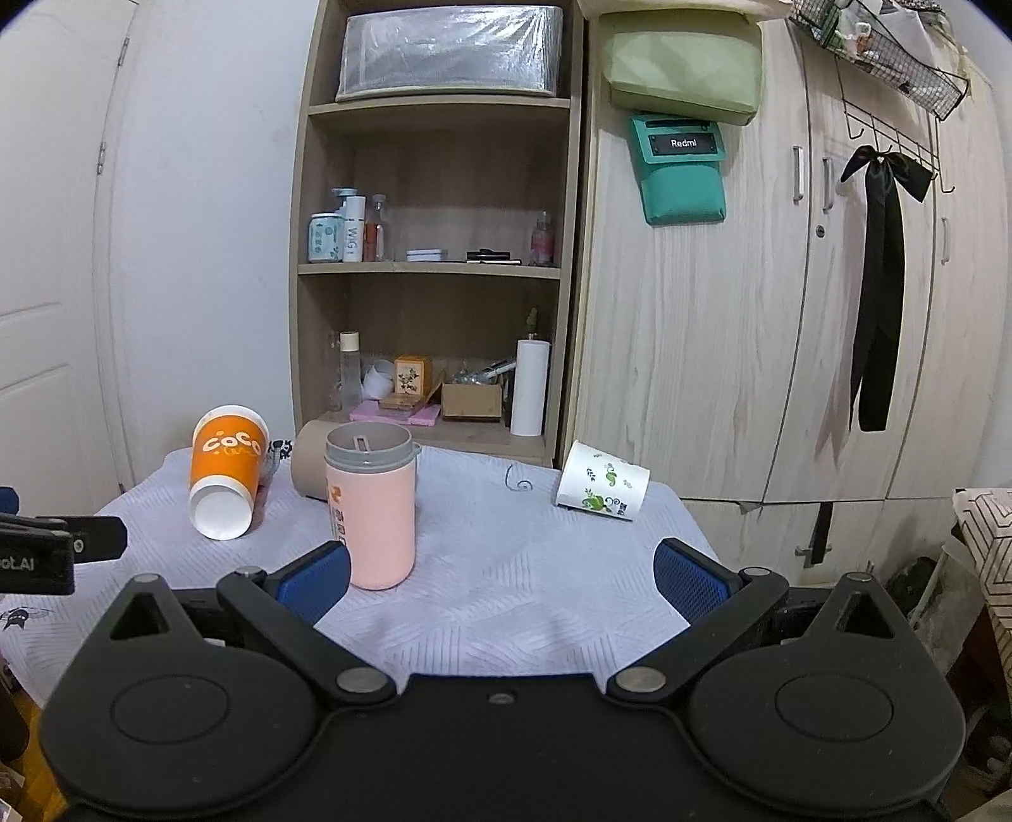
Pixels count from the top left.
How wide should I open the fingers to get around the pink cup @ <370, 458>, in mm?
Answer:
57
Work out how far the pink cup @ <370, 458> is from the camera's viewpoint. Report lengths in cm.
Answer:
28.0
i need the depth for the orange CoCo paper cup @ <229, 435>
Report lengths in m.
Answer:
0.393
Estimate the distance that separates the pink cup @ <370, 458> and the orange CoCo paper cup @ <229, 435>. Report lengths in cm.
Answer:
21.0
